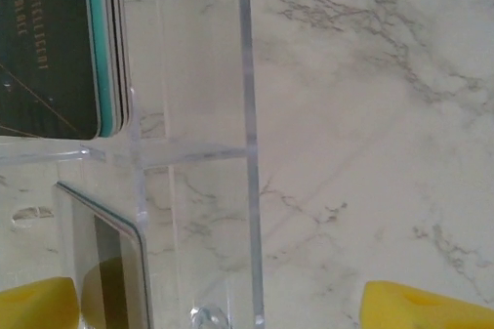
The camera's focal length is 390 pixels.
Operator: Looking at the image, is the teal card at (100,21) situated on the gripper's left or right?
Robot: My answer: left.
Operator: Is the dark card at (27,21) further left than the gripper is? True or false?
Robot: true
